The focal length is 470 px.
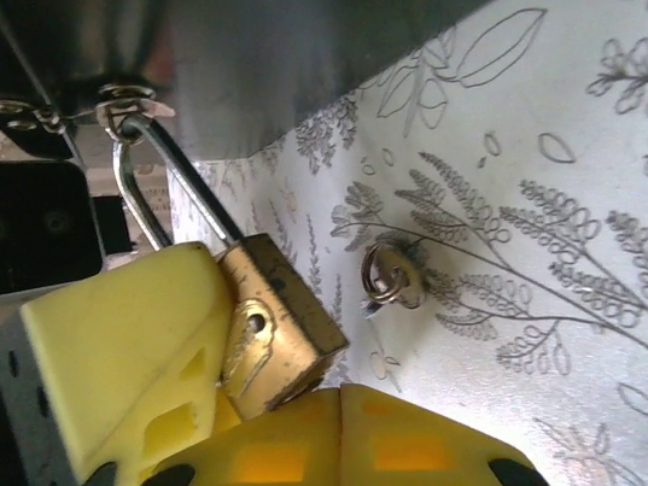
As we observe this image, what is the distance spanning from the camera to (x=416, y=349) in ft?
0.37

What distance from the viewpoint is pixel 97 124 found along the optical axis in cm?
12.2

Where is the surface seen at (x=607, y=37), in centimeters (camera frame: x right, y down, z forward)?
(3.7, -2.7, 5.9)

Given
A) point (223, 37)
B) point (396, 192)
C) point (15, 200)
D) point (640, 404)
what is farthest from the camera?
point (15, 200)

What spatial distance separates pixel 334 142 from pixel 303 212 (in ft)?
0.12

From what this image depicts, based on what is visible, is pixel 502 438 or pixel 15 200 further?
pixel 15 200

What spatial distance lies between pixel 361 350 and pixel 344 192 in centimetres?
4.7

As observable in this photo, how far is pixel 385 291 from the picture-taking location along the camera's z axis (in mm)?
119

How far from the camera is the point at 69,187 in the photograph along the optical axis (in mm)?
160

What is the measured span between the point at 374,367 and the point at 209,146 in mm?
100

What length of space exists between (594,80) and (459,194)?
0.109 ft

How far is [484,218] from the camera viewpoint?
0.281 feet

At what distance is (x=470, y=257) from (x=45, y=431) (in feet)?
0.27

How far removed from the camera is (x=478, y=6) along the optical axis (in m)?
0.08

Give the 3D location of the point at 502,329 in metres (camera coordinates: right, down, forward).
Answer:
(0.032, 0.016, 0.085)

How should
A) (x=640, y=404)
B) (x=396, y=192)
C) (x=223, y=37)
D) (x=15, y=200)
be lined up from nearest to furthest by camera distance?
(x=640, y=404) < (x=223, y=37) < (x=396, y=192) < (x=15, y=200)

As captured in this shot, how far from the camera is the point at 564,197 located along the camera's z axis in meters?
0.07

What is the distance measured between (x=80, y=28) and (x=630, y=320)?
3.65 inches

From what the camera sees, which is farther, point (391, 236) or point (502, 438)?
point (391, 236)

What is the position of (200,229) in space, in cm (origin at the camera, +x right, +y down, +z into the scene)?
(-10.1, -1.1, 39.1)

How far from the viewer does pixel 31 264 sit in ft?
0.48

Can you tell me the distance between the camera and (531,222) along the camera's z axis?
0.08 m

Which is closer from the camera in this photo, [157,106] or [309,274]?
[157,106]
